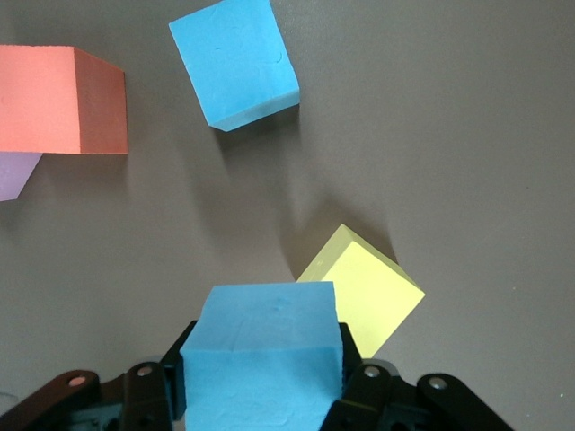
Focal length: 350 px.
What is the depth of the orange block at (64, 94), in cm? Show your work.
Physical size ≈ 6.2 cm
Edge pixels: (64, 46), (64, 153)
Apparent size = 153 - 46 = 107 px
Depth = focal length * physical size / apparent size = 350 * 6.2 / 107 = 20.3 cm
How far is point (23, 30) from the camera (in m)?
0.255
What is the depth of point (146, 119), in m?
0.266
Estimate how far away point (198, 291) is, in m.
0.290
